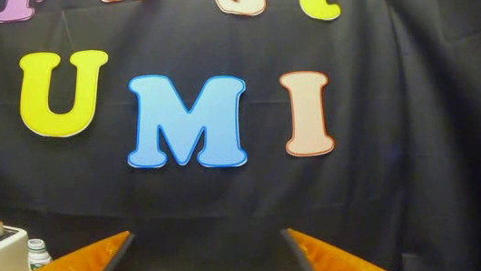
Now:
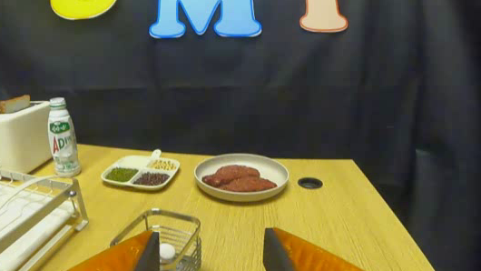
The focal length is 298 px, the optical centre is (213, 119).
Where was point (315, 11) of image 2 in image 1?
[302, 133]
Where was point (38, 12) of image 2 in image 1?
[8, 119]
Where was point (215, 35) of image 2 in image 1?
[198, 166]
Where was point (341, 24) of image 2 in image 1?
[328, 145]
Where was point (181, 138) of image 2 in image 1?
[162, 266]
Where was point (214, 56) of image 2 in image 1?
[197, 187]
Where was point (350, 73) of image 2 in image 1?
[336, 192]
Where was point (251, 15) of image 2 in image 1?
[237, 143]
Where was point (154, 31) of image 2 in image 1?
[133, 160]
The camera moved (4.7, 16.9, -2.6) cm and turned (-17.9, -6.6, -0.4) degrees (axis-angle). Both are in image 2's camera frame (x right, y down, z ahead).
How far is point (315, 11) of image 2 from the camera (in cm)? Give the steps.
In image 1: (302, 133)
Lens distortion: too large to triangulate
Estimated depth ≈ 85.0 cm
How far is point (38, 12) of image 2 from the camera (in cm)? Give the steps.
In image 1: (8, 119)
Lens distortion: too large to triangulate
Estimated depth ≈ 84.0 cm
